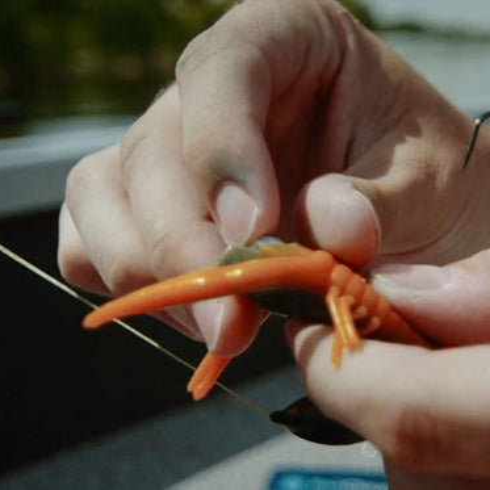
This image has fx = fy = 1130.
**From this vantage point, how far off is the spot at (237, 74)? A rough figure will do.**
23 cm

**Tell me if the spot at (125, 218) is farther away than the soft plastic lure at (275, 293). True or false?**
True

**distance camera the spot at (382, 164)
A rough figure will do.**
24 cm

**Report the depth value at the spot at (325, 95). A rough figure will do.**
27 cm

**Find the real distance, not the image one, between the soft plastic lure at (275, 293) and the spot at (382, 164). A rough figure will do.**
6 cm

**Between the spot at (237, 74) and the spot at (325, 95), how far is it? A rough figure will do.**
4 cm

